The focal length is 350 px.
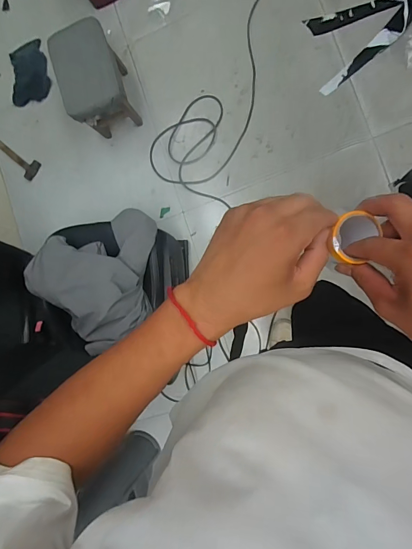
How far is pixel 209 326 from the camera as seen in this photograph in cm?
28.5

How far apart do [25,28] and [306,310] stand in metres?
1.772

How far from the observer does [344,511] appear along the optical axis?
185mm

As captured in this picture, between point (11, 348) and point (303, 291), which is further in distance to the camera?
point (11, 348)

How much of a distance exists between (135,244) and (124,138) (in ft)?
1.872

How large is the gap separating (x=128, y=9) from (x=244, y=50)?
552mm

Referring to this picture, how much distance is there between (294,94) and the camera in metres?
1.359

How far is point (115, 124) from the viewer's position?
4.859ft

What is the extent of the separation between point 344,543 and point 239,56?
155.9 centimetres

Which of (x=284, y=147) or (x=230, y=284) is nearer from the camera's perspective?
(x=230, y=284)

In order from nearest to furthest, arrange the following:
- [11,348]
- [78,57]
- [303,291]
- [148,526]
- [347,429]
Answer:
1. [148,526]
2. [347,429]
3. [303,291]
4. [78,57]
5. [11,348]

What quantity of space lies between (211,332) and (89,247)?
1.033 meters

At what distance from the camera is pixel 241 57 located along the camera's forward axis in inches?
54.12

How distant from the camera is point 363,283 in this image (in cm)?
31.7

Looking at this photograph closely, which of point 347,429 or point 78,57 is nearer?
point 347,429

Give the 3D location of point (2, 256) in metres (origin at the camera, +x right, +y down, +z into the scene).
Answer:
(-0.732, -0.064, 1.256)

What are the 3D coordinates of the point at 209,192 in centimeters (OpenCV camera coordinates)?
(1.6, -33.7, 143.5)

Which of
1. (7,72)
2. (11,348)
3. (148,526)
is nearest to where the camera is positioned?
(148,526)

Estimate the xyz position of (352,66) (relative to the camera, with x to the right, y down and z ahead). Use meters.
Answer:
(0.548, -0.776, 1.305)

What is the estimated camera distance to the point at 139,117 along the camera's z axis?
4.770 ft

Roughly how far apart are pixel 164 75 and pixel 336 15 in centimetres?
70.5

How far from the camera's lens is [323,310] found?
0.803 m

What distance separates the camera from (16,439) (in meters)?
0.314
